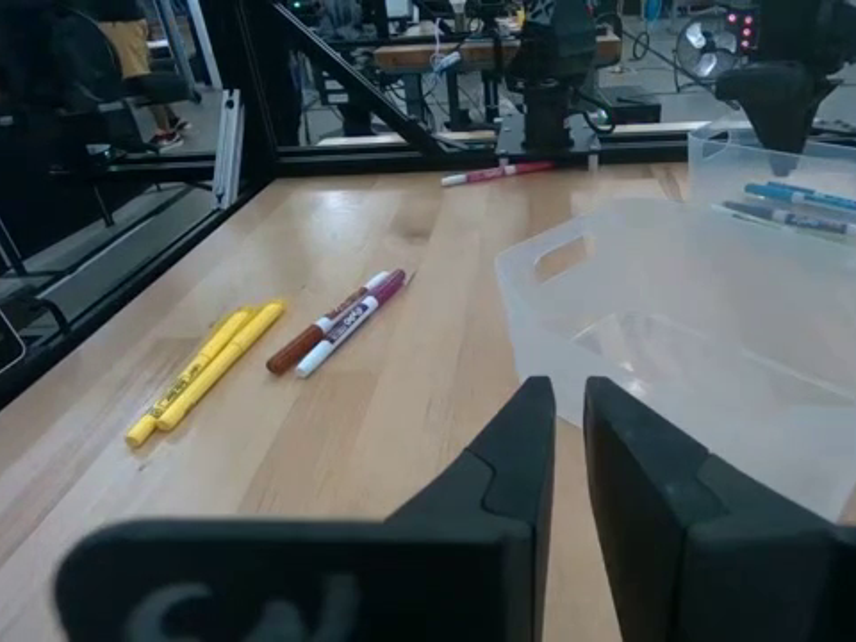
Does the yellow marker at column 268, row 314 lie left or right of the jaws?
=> I'm going with left.
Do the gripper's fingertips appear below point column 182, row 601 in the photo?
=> No.
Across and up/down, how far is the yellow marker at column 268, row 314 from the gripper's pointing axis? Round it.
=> Move the gripper 19 cm left and 9 cm down.
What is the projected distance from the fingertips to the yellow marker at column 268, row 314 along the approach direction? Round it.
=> Estimated 30 cm.
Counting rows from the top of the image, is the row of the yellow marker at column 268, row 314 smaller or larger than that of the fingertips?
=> The row number is smaller for the yellow marker at column 268, row 314.
